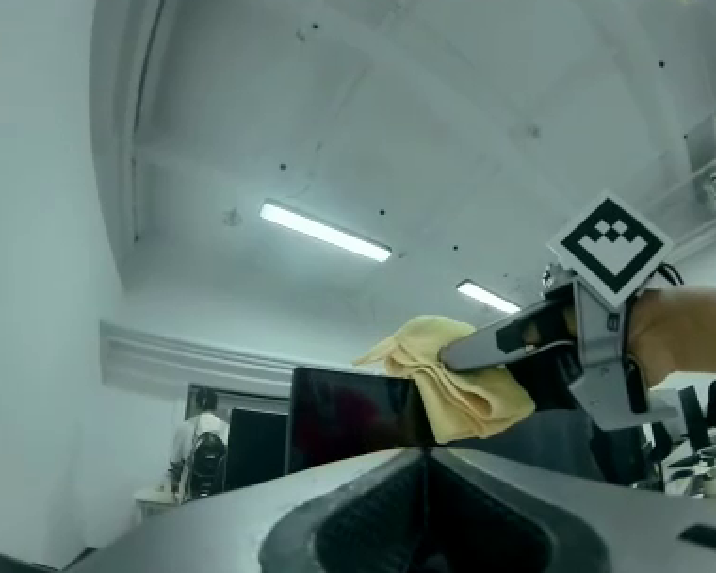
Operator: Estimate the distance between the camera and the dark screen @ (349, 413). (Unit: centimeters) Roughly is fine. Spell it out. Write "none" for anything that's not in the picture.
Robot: twenty centimetres
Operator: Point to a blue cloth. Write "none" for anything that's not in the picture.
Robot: none
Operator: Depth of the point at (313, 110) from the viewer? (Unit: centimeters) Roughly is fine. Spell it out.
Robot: two hundred nineteen centimetres
